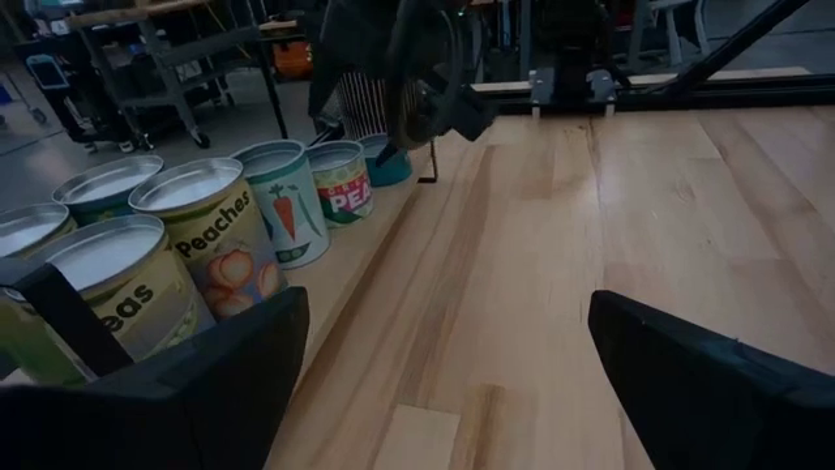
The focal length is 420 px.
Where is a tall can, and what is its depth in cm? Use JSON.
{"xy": [277, 165], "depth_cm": 31.8}
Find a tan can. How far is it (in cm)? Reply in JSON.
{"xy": [118, 261], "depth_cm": 19.3}
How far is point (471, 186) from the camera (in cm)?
50.6
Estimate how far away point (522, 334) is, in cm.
31.0
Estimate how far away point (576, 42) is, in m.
0.597
